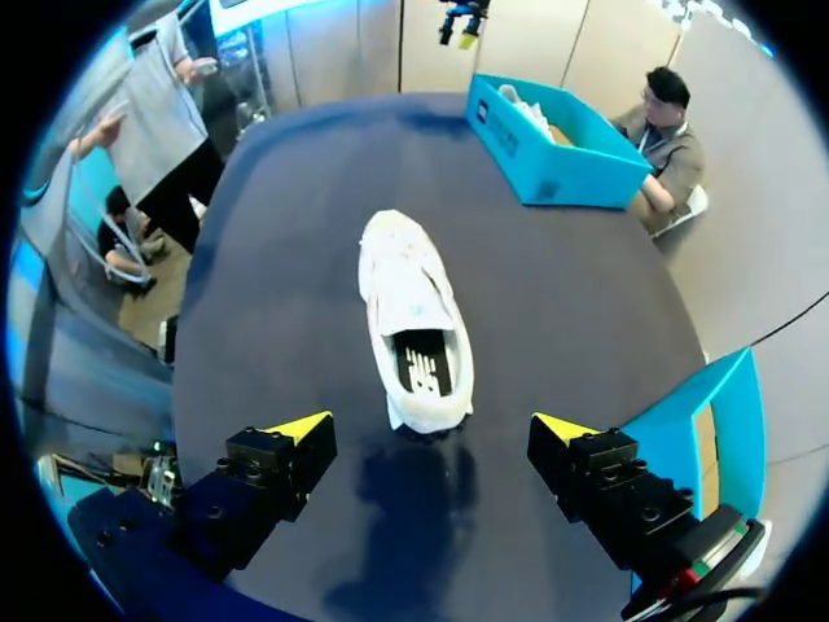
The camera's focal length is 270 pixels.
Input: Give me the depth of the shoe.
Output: 0.241 m.
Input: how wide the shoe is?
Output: 0.087 m.
